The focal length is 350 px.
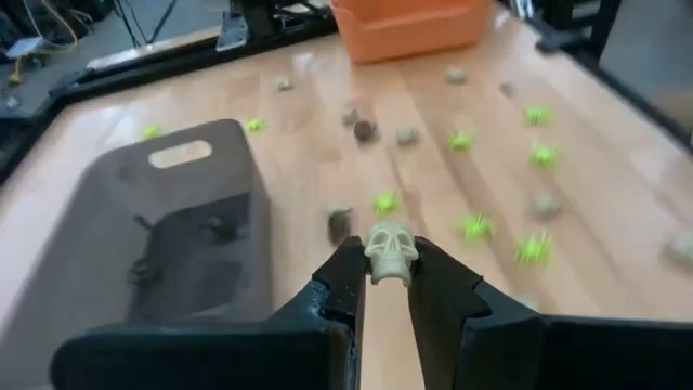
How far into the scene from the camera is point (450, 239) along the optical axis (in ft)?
0.90

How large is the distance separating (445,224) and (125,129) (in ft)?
1.54

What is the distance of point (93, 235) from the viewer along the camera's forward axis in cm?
27.6

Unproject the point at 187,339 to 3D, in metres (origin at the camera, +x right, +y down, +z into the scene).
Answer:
(-0.016, 0.014, 0.036)

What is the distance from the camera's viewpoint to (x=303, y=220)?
1.041 ft

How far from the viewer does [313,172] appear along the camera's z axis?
35.8 centimetres

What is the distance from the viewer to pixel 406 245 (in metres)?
0.10

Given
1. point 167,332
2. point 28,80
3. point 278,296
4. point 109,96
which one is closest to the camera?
point 167,332

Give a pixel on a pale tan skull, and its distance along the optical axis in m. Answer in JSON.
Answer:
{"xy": [389, 252], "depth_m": 0.095}

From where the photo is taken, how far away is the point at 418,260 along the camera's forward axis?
8.9 centimetres

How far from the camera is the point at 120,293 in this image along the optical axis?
28.5 cm

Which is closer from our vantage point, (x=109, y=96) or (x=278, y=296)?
(x=278, y=296)

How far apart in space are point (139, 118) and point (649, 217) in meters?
0.60

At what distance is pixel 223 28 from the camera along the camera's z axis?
0.62 meters

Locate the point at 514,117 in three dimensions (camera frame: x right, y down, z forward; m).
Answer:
(0.167, -0.082, 0.352)

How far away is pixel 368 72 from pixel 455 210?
0.855 feet

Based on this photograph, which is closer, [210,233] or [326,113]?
[210,233]

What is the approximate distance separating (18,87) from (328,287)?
446.2 cm
